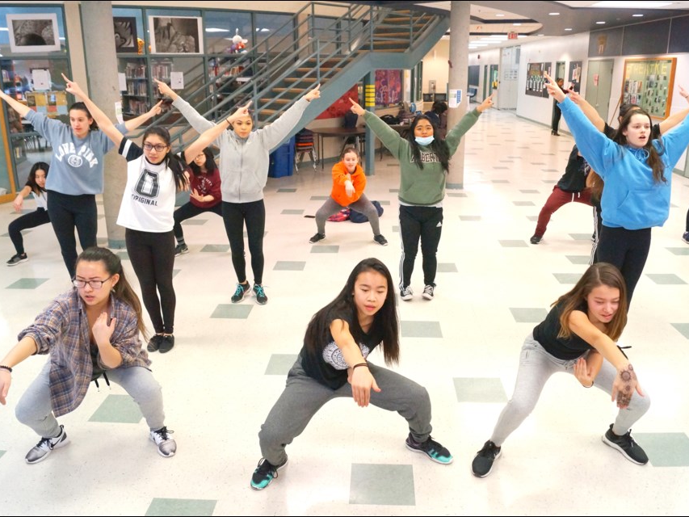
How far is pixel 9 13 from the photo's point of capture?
30.0 feet

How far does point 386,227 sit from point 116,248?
3.06 meters

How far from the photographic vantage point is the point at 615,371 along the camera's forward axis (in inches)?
113

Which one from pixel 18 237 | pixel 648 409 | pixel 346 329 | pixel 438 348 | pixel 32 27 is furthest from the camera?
pixel 32 27

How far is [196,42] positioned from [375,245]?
6170 mm

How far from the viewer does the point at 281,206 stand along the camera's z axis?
867cm

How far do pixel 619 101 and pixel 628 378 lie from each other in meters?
11.9

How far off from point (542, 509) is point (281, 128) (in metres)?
3.14

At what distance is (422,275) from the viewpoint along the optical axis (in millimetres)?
5681

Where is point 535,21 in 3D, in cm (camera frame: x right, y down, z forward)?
(409, -508, 1323)

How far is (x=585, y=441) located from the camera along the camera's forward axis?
3.15 meters

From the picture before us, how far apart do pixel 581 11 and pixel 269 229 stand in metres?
6.61

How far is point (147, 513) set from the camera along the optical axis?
8.82 feet

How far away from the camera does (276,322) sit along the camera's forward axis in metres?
4.70

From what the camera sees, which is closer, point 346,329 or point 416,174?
point 346,329

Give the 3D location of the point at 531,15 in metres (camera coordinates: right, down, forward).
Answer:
(3.20, -4.16, 10.57)

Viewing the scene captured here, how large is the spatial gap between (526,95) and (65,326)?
21.9 m

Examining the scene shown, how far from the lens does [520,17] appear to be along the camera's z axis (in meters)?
13.1

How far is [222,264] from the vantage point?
6.12 metres

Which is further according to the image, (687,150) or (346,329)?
(687,150)

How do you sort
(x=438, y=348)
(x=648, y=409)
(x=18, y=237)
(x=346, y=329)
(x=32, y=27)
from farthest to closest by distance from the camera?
(x=32, y=27) → (x=18, y=237) → (x=438, y=348) → (x=648, y=409) → (x=346, y=329)

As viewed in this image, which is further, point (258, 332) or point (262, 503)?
point (258, 332)

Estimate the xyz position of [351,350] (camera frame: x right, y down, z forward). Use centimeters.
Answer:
(3, 38, 256)
